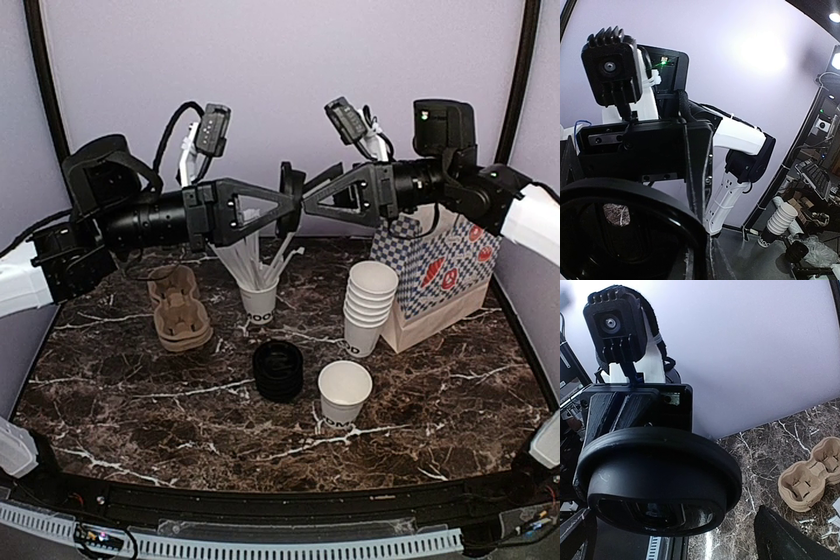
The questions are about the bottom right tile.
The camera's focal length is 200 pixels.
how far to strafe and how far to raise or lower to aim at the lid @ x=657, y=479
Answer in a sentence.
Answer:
Translate 0.007 meters left and 0.035 meters up.
